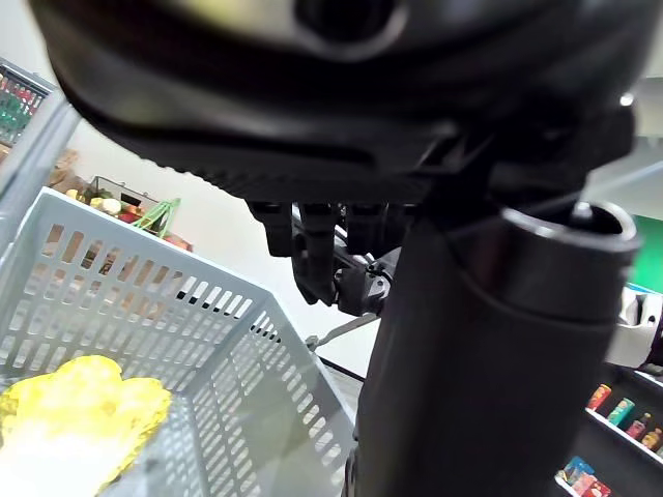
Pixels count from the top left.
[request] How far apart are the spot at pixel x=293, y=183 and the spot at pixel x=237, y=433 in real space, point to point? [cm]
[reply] 31.3
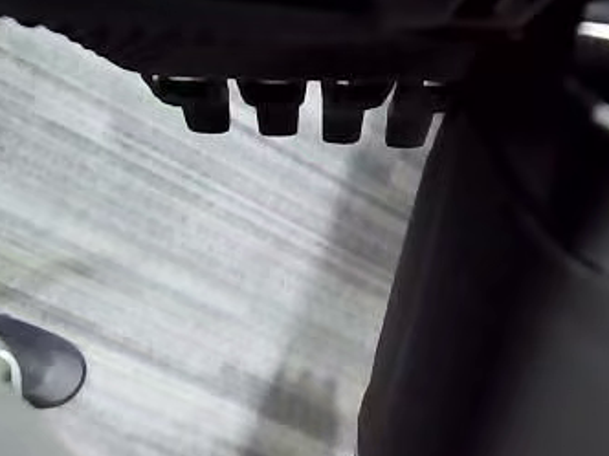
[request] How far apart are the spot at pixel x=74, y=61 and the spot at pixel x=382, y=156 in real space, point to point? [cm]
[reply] 39.6
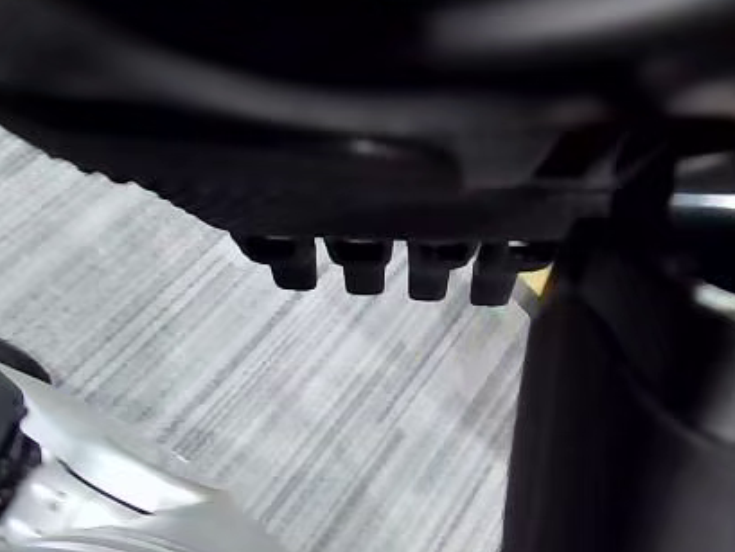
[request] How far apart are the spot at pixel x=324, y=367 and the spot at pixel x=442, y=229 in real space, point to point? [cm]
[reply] 62.9
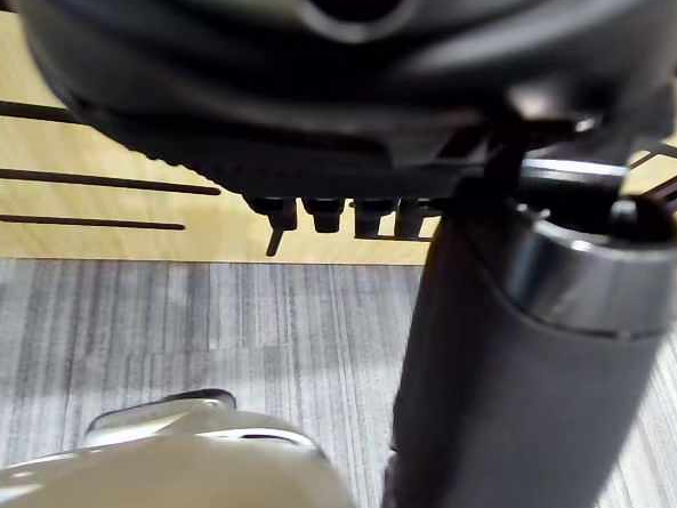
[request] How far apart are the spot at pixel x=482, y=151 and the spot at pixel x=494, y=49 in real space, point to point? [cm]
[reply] 1.5
